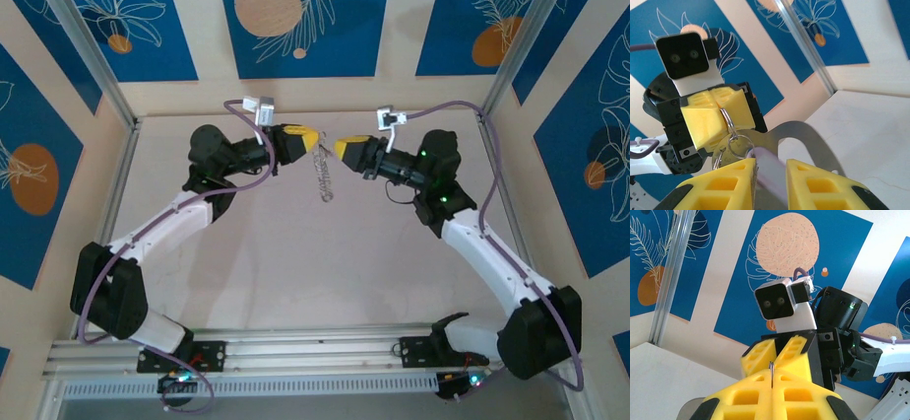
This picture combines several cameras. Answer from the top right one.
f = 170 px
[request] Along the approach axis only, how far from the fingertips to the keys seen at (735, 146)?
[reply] 31 millimetres
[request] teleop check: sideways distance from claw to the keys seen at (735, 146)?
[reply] left by 27 millimetres
